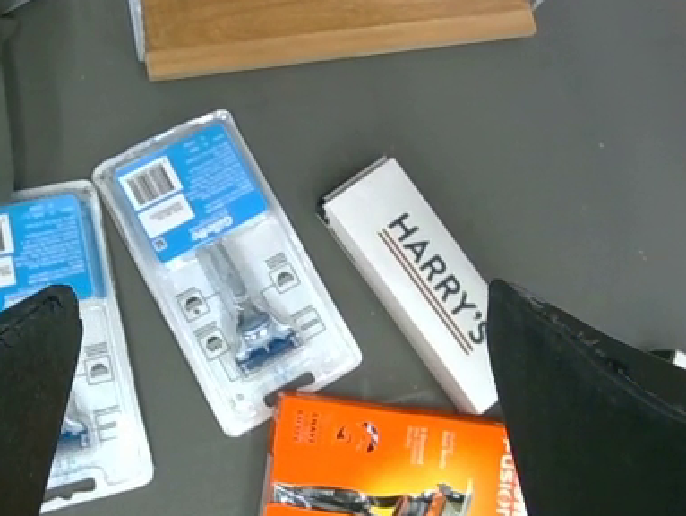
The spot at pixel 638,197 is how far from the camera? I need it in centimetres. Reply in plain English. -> The distance from the camera to the spot at pixel 638,197 is 54.2cm.
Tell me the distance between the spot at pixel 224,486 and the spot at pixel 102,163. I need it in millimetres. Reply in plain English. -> Taking depth into account, the spot at pixel 224,486 and the spot at pixel 102,163 are 222mm apart.
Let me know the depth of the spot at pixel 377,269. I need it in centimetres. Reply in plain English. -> From the lens, the spot at pixel 377,269 is about 45.4cm away.
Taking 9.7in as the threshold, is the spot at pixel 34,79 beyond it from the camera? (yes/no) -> Yes.
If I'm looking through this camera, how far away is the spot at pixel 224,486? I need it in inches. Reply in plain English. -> The spot at pixel 224,486 has a depth from the camera of 17.5in.
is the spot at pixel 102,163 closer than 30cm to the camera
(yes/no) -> No.
